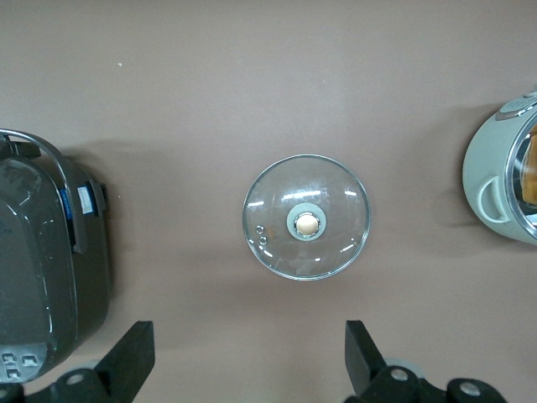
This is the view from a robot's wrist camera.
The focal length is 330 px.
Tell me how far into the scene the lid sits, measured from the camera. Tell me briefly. Looks like 58.3 centimetres.
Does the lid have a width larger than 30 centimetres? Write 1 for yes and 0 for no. 0
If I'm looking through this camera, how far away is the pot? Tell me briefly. That's 47.5 centimetres.
